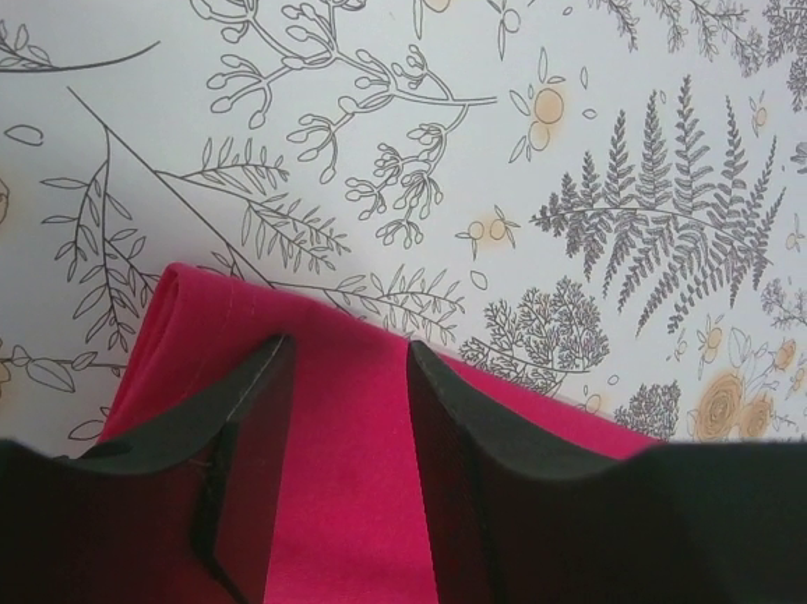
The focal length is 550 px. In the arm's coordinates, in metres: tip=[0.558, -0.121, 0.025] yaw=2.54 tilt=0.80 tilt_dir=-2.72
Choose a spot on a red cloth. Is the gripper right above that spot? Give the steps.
Red cloth: pixel (352, 553)
Spot straight below the gripper: (333, 344)
Offset right in the picture ≈ 0.007 m
Offset up in the picture ≈ -0.073 m
Picture right, in the arm's axes = (cos(yaw), sin(yaw)) = (cos(2.54), sin(2.54)) = (-0.824, 0.566)
Picture up, in the arm's axes = (-sin(yaw), cos(yaw)) = (-0.566, -0.824)
Move = offset right × picture right + offset up × picture up = 0.007 × (-0.824, 0.566) + (-0.073) × (-0.566, -0.824) = (0.036, 0.064) m
New position = tip + move = (0.558, -0.121) + (0.036, 0.064) = (0.594, -0.057) m
Distance to move = √(0.036² + 0.064²) = 0.073 m
Lined up (within 0.02 m)? 0.073 ≥ 0.02, so no
